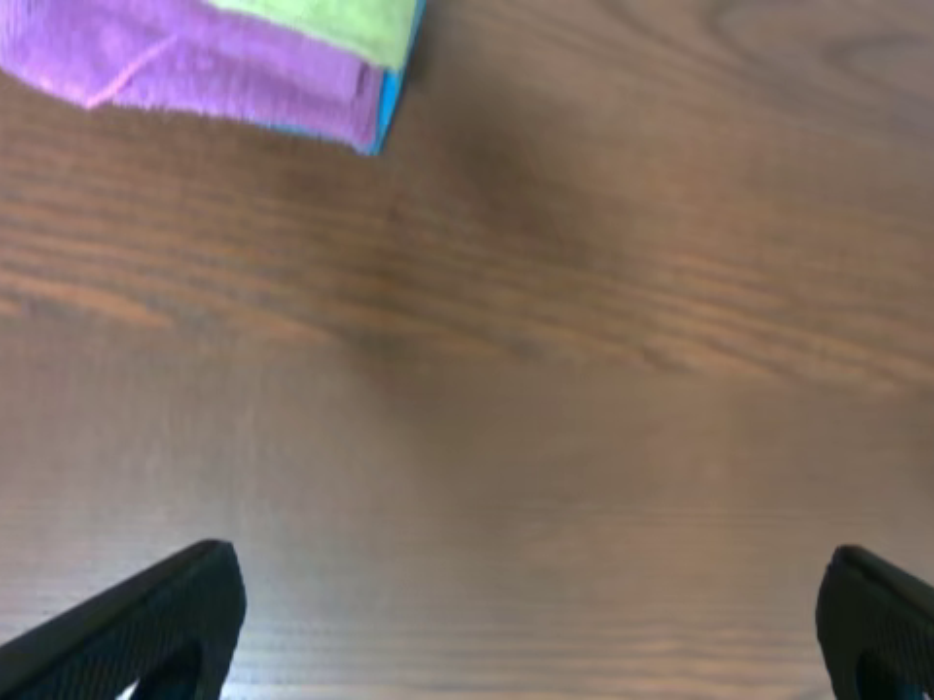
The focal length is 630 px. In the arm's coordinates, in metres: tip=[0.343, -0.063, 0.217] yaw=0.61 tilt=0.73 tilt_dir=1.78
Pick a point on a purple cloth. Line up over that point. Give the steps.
Purple cloth: pixel (154, 55)
Going straight down, the gripper lands at: (365, 511)
Offset right in the picture ≈ -0.104 m
Offset up in the picture ≈ 0.187 m
Picture right, in the arm's axes = (cos(yaw), sin(yaw)) = (cos(0.61), sin(0.61)) = (0.820, 0.573)
Picture up, in the arm's axes = (-sin(yaw), cos(yaw)) = (-0.573, 0.820)
Move = offset right × picture right + offset up × picture up = -0.104 × (0.820, 0.573) + 0.187 × (-0.573, 0.820) = (-0.192, 0.094) m
New position = tip + move = (0.343, -0.063) + (-0.192, 0.094) = (0.151, 0.031) m
Length of the move = √((-0.192)² + 0.094²) = 0.214 m
Lined up before the move (within 0.02 m)? 0.214 ≥ 0.02, so no
